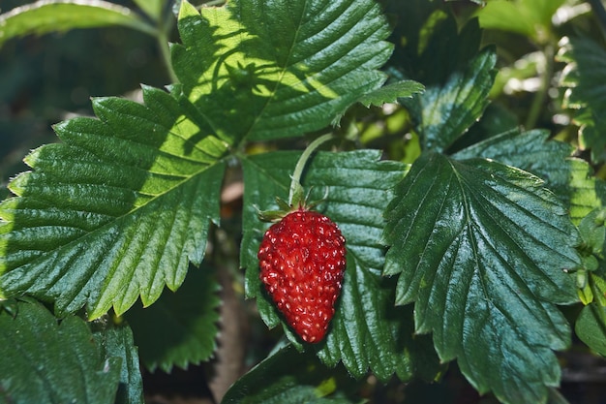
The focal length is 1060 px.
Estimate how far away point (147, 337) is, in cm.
18.7
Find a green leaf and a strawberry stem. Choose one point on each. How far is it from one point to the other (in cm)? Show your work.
Green leaf: at (362, 280), depth ≈ 16.5 cm
Strawberry stem: at (299, 170), depth ≈ 16.3 cm
Gap across the image ≈ 2.0 cm
Depth gap = 16.5 - 16.3 = 0.2 cm
Total distance = √(gap across the image² + depth gap²) = √(2.0² + 0.2²) = 2.0 cm
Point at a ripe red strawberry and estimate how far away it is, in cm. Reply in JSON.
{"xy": [304, 270], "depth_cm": 15.2}
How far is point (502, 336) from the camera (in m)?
0.147
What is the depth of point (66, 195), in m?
0.158
